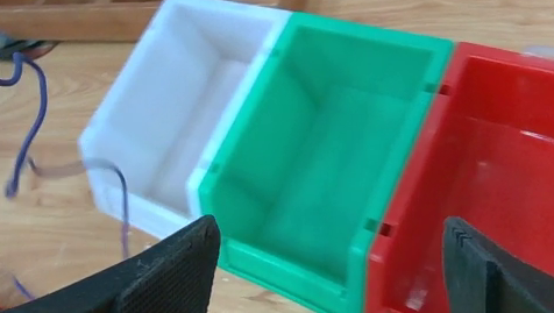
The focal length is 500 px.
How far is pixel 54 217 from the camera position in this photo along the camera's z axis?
48.7 cm

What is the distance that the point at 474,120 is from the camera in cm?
33.7

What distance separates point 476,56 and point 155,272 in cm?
24.0

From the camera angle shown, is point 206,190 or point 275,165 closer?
point 206,190

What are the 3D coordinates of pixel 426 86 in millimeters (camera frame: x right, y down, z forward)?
(89, -41, 287)

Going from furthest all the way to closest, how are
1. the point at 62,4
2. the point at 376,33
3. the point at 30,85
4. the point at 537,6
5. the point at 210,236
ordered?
the point at 30,85, the point at 62,4, the point at 537,6, the point at 376,33, the point at 210,236

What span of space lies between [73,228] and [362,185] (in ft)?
0.874

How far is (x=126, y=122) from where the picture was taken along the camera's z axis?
1.343ft

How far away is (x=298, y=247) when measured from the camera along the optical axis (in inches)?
14.40

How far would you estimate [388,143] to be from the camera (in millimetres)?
367

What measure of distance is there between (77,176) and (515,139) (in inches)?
15.26

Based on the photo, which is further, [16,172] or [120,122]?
[16,172]

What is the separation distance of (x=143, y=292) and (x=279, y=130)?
0.274 meters

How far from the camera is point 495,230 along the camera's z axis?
0.307 metres

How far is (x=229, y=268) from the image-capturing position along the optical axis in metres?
0.346

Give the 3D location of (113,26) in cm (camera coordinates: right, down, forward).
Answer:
(-15.5, -12.6, 51.2)

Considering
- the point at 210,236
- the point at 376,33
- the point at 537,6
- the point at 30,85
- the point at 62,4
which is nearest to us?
the point at 210,236

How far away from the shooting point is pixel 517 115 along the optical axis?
0.312m

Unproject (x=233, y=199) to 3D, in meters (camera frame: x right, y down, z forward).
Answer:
(-0.028, 0.029, 0.343)

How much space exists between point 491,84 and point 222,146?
174 millimetres

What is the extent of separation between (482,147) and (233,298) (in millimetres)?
210

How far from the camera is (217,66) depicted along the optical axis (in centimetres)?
47.1

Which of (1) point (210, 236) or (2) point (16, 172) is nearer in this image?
(1) point (210, 236)
